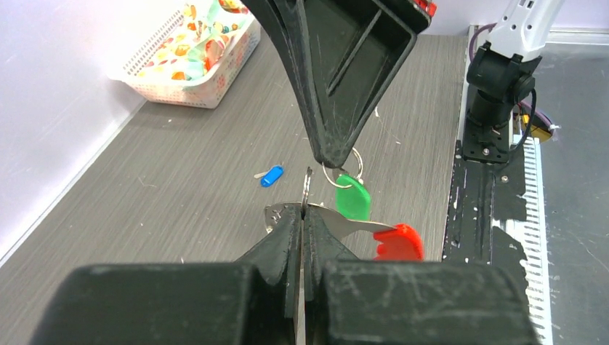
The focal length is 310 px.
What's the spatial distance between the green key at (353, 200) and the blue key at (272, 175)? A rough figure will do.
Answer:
Looks like 40 cm.
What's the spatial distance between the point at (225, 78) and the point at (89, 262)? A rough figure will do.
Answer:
Looks like 44 cm.
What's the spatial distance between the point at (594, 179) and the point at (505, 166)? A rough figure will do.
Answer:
Looks like 12 cm.
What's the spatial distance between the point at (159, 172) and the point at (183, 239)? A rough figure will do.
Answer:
Looks like 17 cm.
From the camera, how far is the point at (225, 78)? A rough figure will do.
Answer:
It's about 70 cm away.
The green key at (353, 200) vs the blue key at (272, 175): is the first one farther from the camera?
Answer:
no
